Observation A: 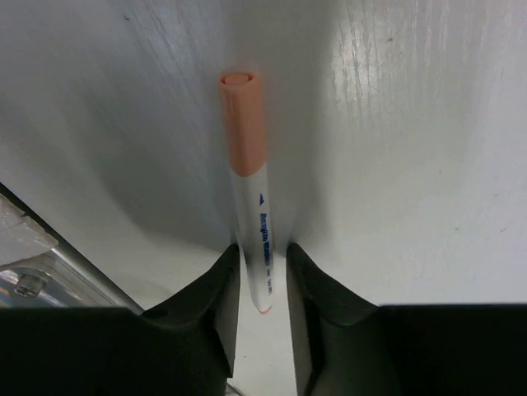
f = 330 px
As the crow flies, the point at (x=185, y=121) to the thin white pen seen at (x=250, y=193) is 3 centimeters.
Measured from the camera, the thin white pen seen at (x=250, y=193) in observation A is 11 centimeters away.
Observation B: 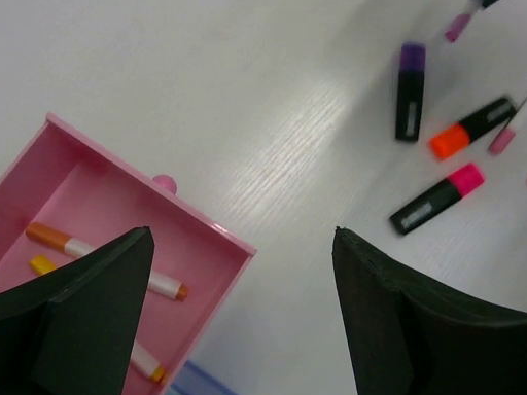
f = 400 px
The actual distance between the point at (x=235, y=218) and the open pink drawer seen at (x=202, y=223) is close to 14 centimeters.
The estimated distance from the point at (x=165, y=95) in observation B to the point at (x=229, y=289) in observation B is 24 centimeters.
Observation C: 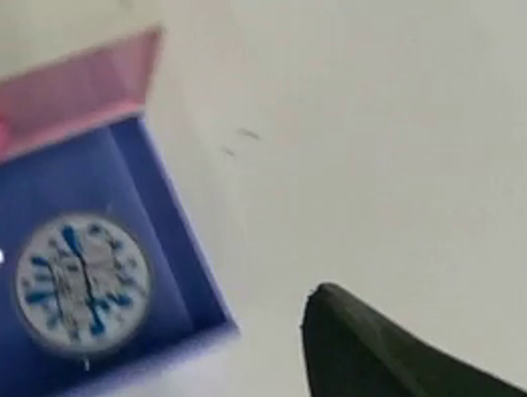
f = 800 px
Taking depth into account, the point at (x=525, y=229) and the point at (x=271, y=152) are 15 centimeters apart.
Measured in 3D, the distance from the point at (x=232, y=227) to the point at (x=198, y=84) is 9 centimeters.
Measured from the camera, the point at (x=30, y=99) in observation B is 39 centimeters away.
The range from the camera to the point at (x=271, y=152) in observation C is 46 centimeters.
